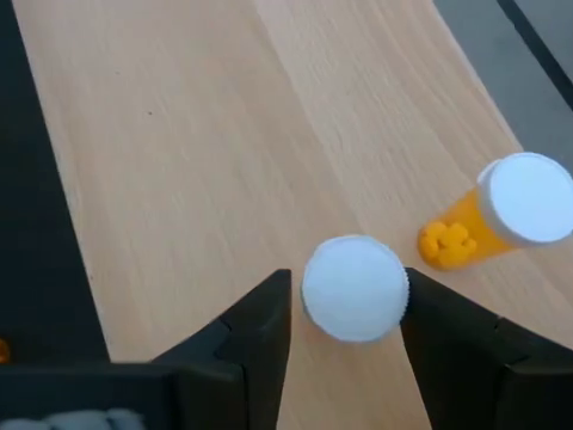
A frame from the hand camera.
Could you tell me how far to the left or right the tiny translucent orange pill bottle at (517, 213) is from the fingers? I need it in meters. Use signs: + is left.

-0.045

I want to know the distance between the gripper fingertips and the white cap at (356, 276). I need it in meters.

0.017

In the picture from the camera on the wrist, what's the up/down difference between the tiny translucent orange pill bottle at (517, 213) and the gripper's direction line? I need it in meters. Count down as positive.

-0.021

